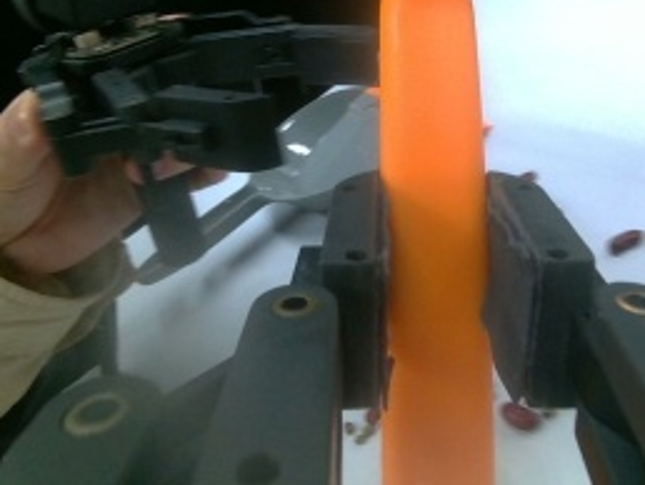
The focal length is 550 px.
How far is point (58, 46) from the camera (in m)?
0.210
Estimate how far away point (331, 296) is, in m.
0.072
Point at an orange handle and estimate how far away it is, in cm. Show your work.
Pixel: (438, 416)
Opposite edges: (386, 185), (483, 184)
Apparent span = √((483 - 386)² + (185 - 184)²) = 97 px
Physical span ≈ 1.7 cm
Depth = focal length · physical span / apparent span = 550 · 1.7 / 97 = 9.6 cm
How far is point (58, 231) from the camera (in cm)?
23.4
